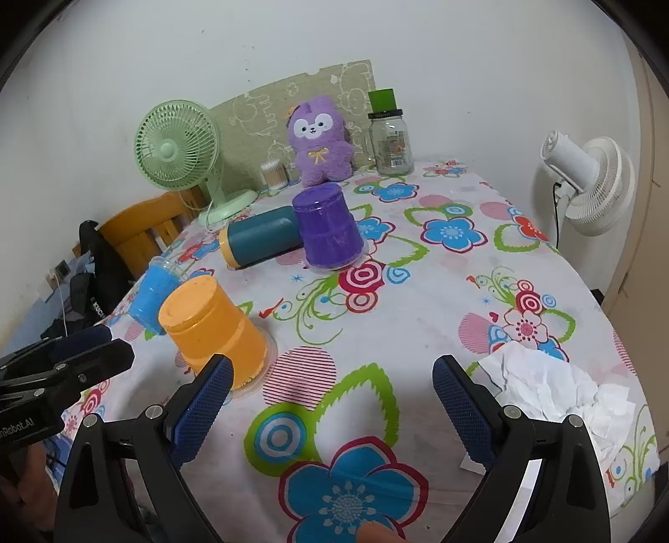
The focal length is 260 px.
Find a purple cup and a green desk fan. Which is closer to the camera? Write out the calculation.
Purple cup: pixel (333, 240), depth ≈ 25.5 cm
Green desk fan: pixel (177, 140), depth ≈ 39.8 cm
Comparison: 25.5 < 39.8
Closer: purple cup
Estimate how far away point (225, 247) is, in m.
0.307
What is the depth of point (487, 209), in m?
0.307
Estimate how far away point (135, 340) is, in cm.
27.6
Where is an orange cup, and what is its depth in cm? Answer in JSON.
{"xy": [198, 315], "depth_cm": 14.5}
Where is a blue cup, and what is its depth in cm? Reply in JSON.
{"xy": [161, 281], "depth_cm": 26.4}
